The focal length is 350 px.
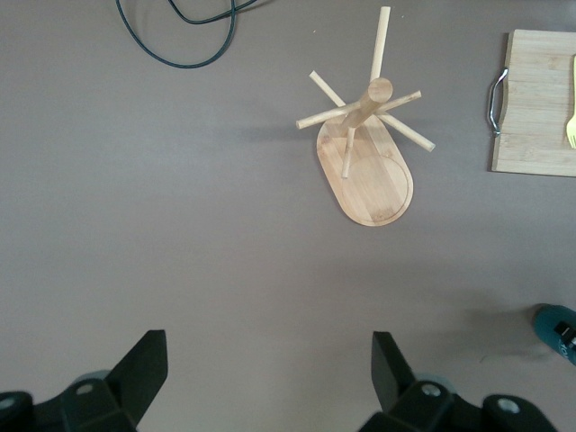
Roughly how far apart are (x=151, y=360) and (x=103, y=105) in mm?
636

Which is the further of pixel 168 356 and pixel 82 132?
pixel 168 356

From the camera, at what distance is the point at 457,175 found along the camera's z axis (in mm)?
635

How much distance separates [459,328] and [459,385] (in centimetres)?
11.6

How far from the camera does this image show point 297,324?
0.672 metres

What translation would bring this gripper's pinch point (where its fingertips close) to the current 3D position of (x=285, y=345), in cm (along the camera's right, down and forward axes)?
(0.0, 18.1, 51.3)

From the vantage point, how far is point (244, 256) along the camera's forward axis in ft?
2.166

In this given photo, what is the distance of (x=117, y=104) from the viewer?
0.635m

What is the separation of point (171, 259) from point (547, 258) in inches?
27.91

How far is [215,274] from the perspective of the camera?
66.5 cm

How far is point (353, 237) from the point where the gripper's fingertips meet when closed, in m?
0.504

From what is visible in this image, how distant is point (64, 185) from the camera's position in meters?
0.654

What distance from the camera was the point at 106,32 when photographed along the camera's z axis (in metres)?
0.622

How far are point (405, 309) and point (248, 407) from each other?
1.202 feet

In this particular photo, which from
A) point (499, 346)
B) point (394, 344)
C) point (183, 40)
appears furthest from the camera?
point (499, 346)

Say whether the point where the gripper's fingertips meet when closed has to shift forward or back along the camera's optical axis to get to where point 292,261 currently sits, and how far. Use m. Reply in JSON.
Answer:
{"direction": "forward", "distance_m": 0.495}

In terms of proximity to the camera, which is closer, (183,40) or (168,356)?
(183,40)

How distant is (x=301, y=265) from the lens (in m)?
0.660

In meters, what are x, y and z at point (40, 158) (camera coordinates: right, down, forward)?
(-0.469, -0.115, 0.649)

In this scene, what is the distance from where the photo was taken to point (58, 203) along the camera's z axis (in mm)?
657

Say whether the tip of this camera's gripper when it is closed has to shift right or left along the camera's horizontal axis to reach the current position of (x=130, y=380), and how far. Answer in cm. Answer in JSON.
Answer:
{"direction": "left", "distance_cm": 4.4}

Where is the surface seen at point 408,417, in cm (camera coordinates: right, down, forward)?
(3.0, 5.1, 8.9)

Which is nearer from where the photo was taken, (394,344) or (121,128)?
(394,344)

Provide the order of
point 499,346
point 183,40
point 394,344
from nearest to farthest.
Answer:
point 394,344, point 183,40, point 499,346

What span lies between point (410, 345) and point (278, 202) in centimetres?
37.6

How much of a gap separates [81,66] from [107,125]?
0.376 ft

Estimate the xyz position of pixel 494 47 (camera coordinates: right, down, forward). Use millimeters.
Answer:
(359, -305, 609)
